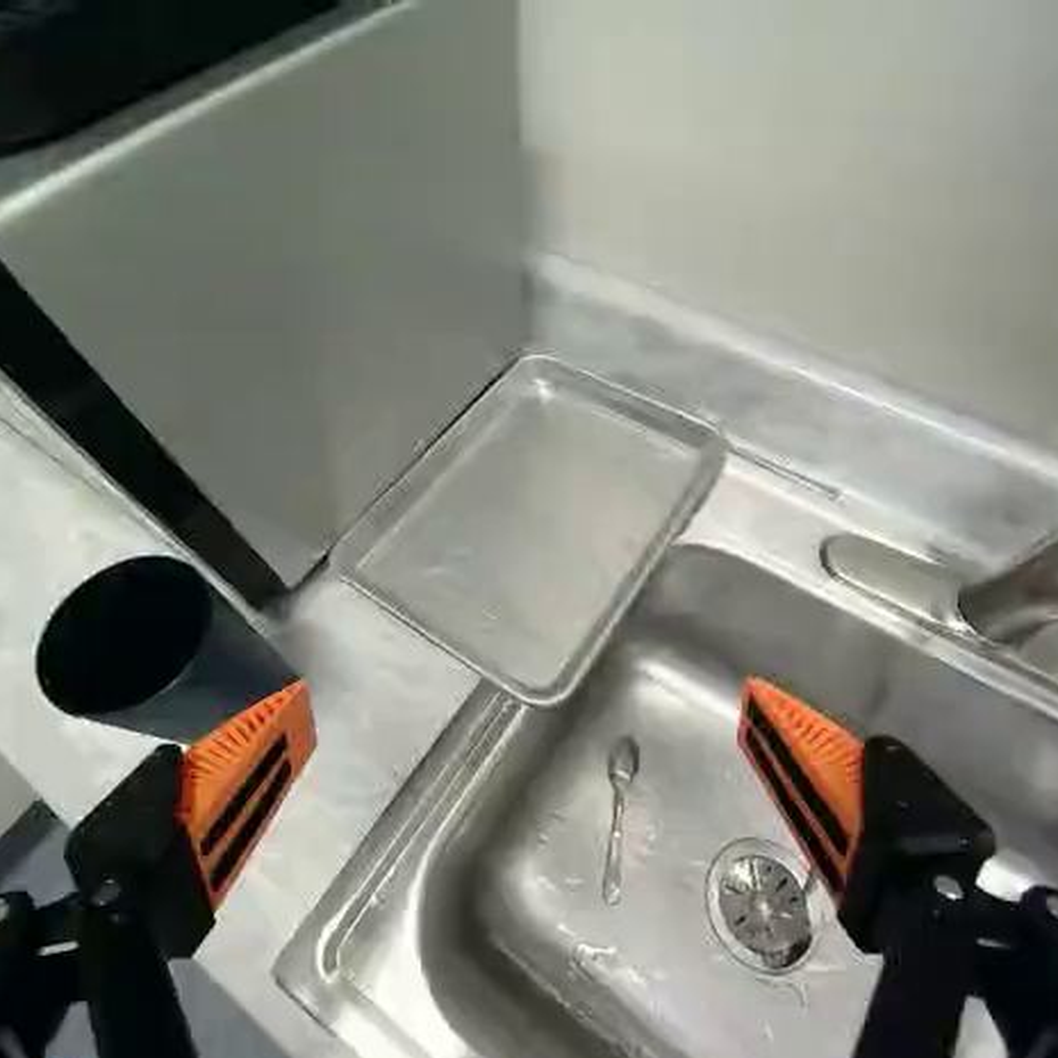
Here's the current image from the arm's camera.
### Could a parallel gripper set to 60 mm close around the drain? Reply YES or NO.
NO

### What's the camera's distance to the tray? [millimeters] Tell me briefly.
Maybe 505 mm.

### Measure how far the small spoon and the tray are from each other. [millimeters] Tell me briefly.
Around 323 mm, point to point.

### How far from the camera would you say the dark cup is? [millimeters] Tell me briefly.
Around 346 mm.

